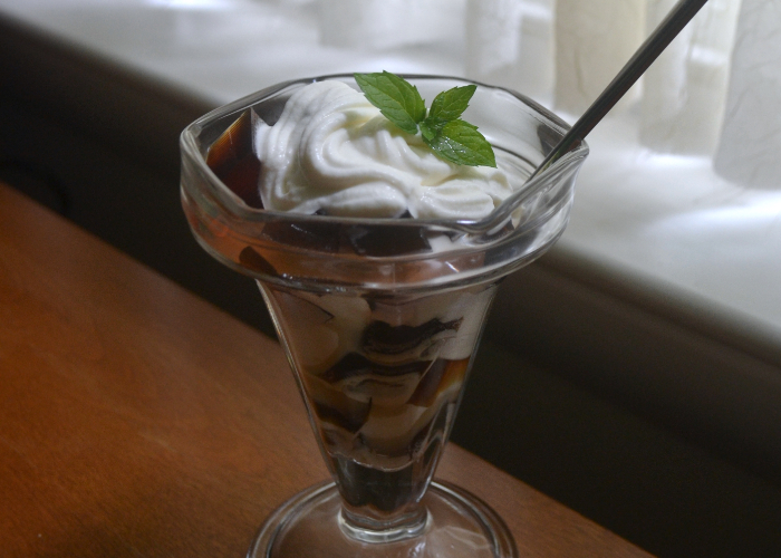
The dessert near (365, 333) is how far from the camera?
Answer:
~11.8in
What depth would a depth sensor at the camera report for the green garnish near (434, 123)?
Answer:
~12.6in
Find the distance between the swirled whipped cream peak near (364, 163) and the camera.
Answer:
~11.9in
